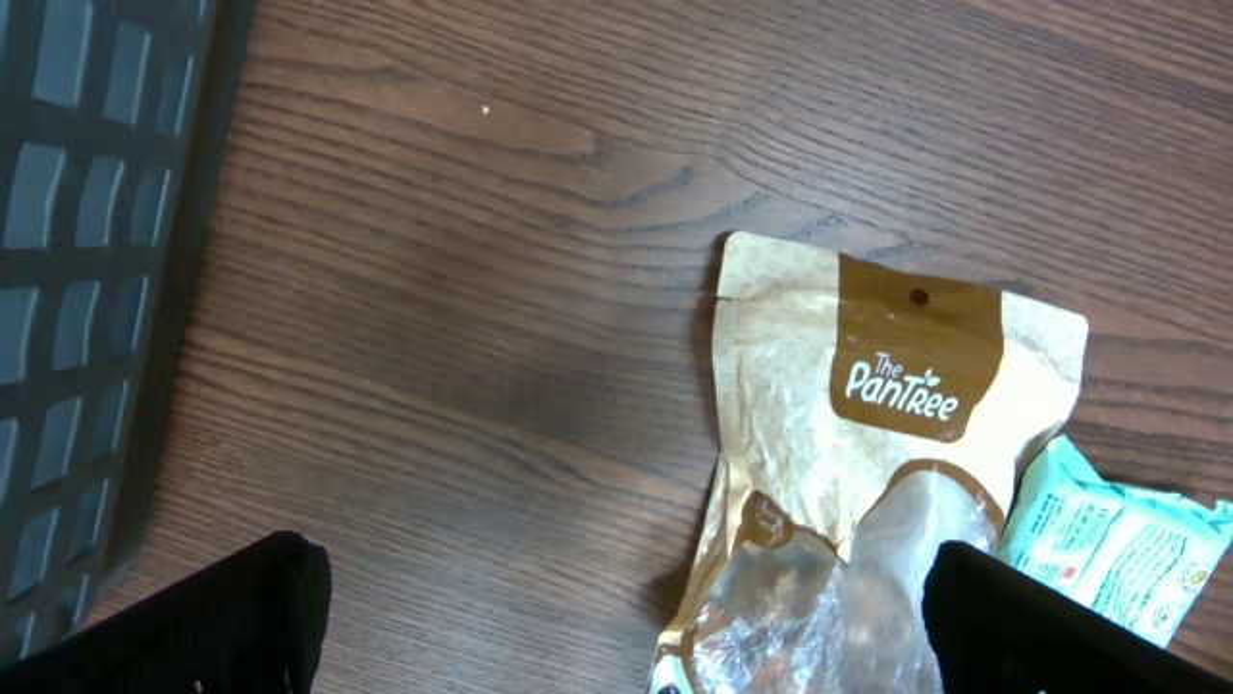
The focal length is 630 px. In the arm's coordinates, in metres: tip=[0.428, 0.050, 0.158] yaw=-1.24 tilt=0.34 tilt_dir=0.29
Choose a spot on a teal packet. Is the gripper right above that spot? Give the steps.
Teal packet: at (1120, 542)
Spot straight below the gripper: (611, 384)
Offset right in the picture: about 0.197 m
Offset up in the picture: about -0.056 m
Picture right, in the arm's axes = (cos(yaw), sin(yaw)) = (cos(-1.24), sin(-1.24)) = (0.325, -0.946)
Picture up, in the arm's axes = (-sin(yaw), cos(yaw)) = (0.946, 0.325)
Move = offset right * picture right + offset up * picture up = 0.197 * (0.325, -0.946) + (-0.056) * (0.946, 0.325) = (0.011, -0.205) m
New position = tip + move = (0.428, 0.050) + (0.011, -0.205) = (0.439, -0.155) m
Distance to move = sqrt(0.011^2 + (-0.205)^2) = 0.205 m
Lined up (within 0.02 m)? 0.205 >= 0.02, so no
